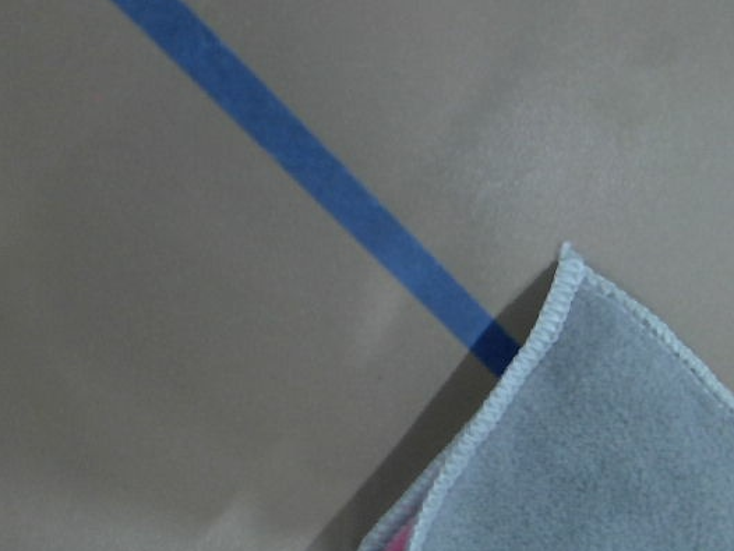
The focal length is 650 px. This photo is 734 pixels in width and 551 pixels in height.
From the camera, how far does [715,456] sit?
0.196 m

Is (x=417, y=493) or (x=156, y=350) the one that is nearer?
(x=156, y=350)

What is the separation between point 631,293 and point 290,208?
101 mm

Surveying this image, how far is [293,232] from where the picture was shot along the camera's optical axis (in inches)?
5.98

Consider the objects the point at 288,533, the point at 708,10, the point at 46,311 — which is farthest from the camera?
the point at 708,10

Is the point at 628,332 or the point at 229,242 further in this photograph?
the point at 628,332

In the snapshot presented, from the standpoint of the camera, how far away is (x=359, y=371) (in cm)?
16.1

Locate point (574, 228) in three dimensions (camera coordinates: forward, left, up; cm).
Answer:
(17.7, -5.6, 1.3)

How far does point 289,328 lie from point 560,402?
77mm

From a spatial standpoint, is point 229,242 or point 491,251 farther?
point 491,251

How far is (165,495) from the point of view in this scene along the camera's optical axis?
0.490 ft

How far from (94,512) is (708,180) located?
186 mm

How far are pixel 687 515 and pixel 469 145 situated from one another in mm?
127

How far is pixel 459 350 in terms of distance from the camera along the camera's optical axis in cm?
17.0

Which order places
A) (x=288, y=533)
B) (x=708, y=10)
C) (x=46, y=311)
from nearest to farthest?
(x=46, y=311)
(x=288, y=533)
(x=708, y=10)

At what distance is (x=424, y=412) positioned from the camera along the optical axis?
169 mm

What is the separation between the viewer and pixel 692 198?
18.9cm

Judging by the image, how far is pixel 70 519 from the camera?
143 mm

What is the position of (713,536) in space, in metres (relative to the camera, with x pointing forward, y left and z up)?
(0.196, -0.105, -0.079)

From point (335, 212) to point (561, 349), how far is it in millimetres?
73

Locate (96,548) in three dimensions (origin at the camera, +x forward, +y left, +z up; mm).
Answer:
(146, 62, -62)

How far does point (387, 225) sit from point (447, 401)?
0.049 metres

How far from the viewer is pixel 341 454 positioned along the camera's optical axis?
0.533 feet
